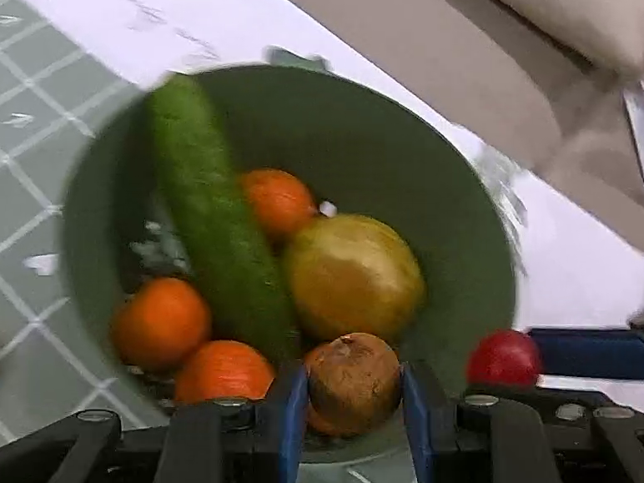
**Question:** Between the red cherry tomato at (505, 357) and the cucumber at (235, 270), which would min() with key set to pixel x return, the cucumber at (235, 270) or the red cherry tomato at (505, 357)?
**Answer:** the cucumber

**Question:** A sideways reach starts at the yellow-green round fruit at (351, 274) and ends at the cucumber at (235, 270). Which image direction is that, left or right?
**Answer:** left

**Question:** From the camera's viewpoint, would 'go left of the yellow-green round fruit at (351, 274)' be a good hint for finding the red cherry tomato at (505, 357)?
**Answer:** no

